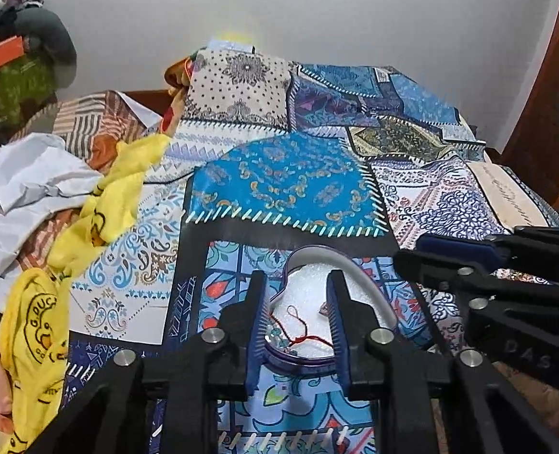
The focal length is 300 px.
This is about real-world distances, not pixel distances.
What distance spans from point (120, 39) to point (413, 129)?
4.598 ft

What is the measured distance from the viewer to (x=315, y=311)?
211 millimetres

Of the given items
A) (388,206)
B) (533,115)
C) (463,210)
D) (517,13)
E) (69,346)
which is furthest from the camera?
(533,115)

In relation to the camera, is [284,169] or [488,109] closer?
[284,169]

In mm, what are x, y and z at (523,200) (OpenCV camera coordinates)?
(416, -37, 378)

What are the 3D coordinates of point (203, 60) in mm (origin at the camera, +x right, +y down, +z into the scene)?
(-172, -357, 556)

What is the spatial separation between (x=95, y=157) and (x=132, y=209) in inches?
18.18

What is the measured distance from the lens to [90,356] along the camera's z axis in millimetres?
214

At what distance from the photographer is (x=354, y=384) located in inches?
2.66

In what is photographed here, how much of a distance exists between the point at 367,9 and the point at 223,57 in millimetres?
1078

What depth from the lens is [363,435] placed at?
0.152 metres

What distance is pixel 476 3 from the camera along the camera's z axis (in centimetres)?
104.8

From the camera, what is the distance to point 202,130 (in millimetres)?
534

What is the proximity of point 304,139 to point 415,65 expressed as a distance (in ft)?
4.613

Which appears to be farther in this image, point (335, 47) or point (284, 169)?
point (335, 47)

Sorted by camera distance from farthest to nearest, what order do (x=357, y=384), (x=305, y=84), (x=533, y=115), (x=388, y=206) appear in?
(x=533, y=115) > (x=305, y=84) > (x=388, y=206) > (x=357, y=384)

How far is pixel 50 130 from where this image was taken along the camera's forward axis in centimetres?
69.2

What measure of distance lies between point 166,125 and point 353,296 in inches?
23.10

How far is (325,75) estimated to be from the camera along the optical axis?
71.8cm

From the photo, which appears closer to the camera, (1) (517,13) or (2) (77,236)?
(2) (77,236)

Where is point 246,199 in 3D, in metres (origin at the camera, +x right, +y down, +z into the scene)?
(-0.033, -0.027, 0.294)

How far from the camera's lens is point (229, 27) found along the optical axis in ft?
3.821

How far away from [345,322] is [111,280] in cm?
24.2
